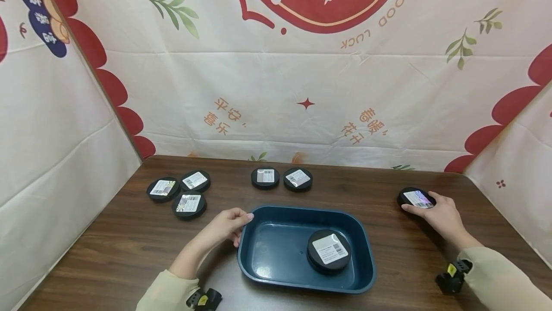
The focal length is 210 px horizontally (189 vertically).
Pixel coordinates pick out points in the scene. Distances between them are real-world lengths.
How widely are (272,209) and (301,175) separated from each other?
0.13 meters

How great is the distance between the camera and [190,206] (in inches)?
20.01

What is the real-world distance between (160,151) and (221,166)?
0.23 meters

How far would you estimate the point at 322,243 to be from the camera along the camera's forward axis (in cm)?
40.6

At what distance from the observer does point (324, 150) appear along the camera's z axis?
1.997ft

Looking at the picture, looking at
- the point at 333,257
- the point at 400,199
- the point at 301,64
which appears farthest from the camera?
the point at 400,199

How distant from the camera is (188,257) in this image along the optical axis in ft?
1.10

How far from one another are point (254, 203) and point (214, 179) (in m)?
0.14

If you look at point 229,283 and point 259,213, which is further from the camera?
point 259,213

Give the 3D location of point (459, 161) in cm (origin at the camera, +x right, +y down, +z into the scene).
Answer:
(55.8, 1.9, 59.9)

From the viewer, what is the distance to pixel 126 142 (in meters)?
0.58

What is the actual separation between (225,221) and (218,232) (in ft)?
0.09

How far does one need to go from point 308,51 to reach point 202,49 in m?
0.22

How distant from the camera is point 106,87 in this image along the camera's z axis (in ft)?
1.70

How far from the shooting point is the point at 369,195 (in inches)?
21.69

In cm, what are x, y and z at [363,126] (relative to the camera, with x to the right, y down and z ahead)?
(25.5, -8.5, 54.5)

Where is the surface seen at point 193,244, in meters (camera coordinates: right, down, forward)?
(-0.126, 0.170, 0.351)

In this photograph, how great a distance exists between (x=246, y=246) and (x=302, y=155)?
0.33m

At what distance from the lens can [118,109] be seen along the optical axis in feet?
1.83

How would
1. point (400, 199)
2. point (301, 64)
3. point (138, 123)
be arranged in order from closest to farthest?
point (301, 64) < point (400, 199) < point (138, 123)

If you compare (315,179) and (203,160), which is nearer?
(315,179)

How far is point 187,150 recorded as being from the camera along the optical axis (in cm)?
66.8

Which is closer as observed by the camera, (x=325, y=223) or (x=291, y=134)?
(x=325, y=223)
